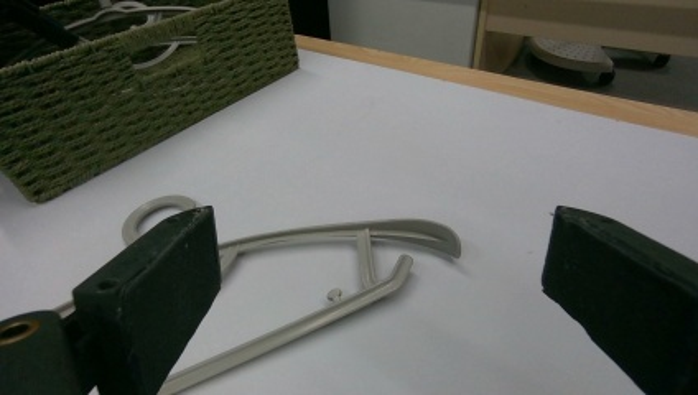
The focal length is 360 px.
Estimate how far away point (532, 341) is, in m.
0.212
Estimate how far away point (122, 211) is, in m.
0.341
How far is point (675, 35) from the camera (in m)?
1.060
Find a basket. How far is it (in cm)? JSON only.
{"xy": [124, 99], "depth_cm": 38.1}
